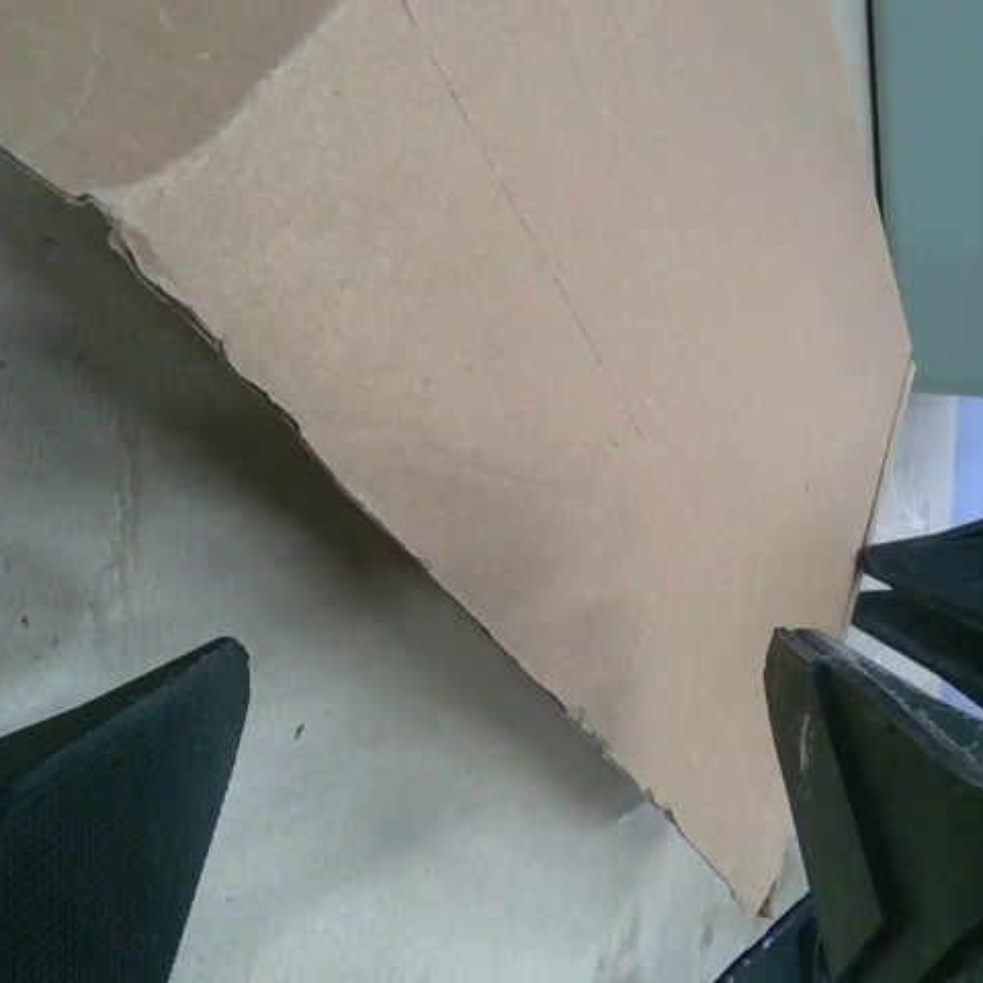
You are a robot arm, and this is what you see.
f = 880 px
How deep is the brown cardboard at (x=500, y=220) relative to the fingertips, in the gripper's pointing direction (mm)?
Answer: 52 millimetres
